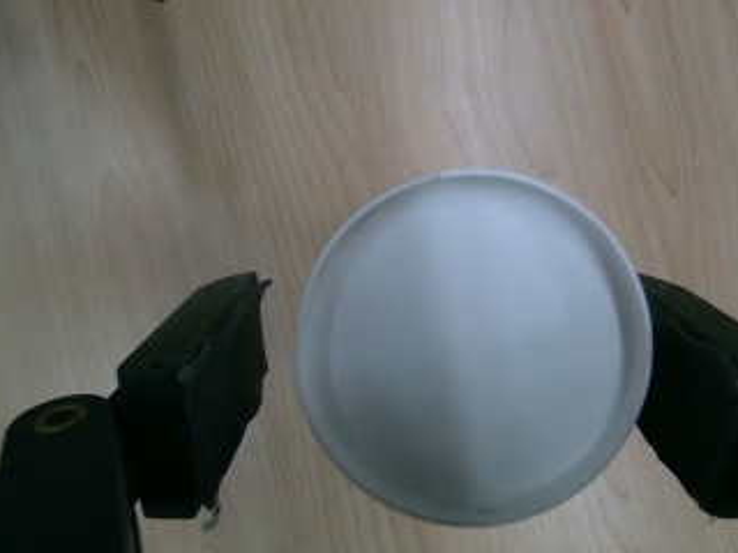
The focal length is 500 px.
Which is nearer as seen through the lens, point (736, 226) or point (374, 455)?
point (374, 455)

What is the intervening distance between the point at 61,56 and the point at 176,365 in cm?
27.1

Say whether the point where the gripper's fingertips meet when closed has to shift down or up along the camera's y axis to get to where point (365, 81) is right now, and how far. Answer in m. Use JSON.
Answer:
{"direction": "up", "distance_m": 0.107}

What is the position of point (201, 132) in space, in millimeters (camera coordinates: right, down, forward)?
(-87, -75, 264)

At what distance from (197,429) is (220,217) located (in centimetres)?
20.9

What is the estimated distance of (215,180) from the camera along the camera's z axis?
0.265 m

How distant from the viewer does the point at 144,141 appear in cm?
26.6

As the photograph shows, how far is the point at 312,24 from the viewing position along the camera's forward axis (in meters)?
0.259

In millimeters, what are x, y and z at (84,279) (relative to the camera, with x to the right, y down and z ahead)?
(-150, 2, 271)

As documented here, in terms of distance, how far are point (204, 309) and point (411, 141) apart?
19.7 cm

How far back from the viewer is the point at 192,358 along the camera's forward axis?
0.070m

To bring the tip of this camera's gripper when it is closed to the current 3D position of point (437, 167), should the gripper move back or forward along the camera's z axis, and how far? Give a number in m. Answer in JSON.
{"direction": "forward", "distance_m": 0.147}

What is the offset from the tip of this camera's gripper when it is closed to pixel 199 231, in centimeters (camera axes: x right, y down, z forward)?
(-10.3, -3.0, 15.5)

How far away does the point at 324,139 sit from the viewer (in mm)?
261

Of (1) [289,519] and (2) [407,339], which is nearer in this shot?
(2) [407,339]

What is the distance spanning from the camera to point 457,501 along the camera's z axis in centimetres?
8.6

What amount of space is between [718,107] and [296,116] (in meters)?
0.220

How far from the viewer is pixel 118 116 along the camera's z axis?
26.6cm

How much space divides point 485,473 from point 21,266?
27.8 centimetres

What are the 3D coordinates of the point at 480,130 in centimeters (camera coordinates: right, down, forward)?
(5.8, -7.6, 25.7)

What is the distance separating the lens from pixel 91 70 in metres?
0.266

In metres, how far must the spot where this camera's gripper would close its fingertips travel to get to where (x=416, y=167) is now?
0.161

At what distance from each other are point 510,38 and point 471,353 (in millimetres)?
224

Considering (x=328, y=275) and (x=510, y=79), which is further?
(x=510, y=79)

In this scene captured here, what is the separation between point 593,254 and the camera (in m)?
0.078
